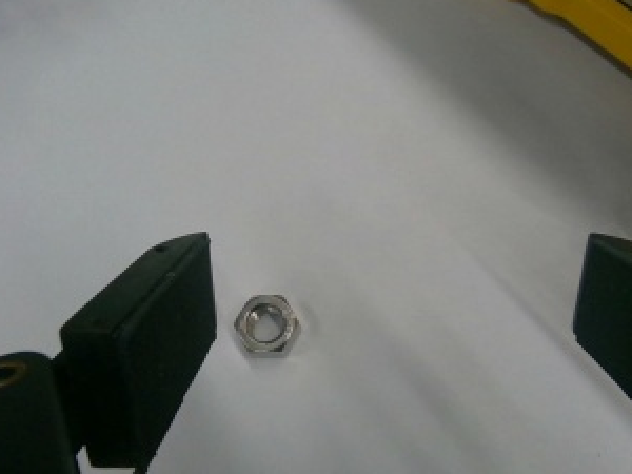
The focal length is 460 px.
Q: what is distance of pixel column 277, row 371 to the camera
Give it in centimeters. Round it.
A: Pixel column 277, row 371 sits about 17 cm away.
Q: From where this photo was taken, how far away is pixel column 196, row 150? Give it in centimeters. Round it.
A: It's roughly 21 cm from the lens.
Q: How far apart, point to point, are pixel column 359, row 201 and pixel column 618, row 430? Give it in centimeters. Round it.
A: They're about 13 cm apart.
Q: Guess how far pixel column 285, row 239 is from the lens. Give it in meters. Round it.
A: 0.19 m, roughly.
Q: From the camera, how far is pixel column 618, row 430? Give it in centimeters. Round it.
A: Depth: 15 cm.
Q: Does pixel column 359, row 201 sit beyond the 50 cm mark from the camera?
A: no
